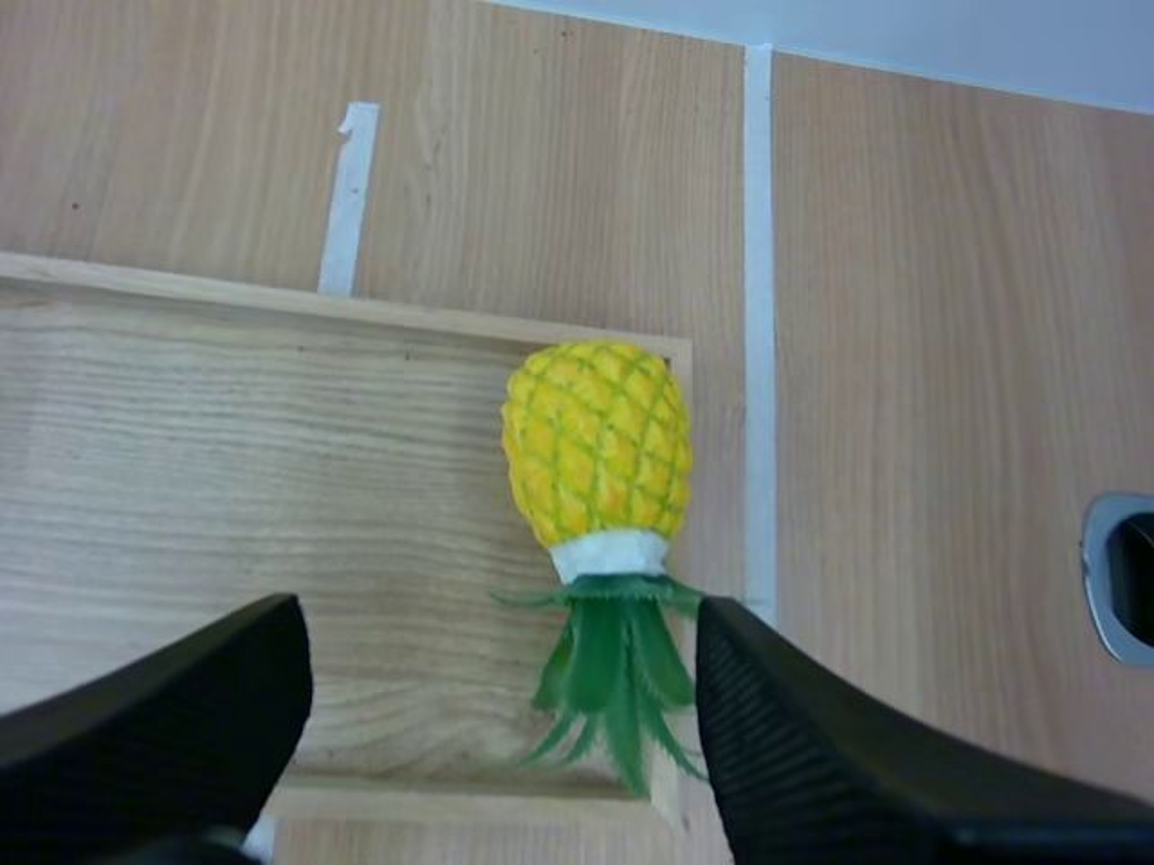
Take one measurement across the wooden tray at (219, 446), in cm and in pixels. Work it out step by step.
Real size ≈ 15.9 cm
Opposite edges: (333, 816), (345, 299)
Size in the image = √((345 - 333)² + (816 - 299)²) = 517 px
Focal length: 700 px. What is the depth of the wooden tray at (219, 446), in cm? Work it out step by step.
Depth = focal length × real size / size in the image = 700 × 15.9 / 517 = 21.5 cm
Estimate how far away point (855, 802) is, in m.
0.06
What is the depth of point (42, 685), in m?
0.21
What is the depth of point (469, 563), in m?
0.23
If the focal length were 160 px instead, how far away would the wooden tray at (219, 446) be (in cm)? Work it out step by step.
Depth = focal length × real size / size in the image = 160 × 15.9 / 517 = 4.9 cm
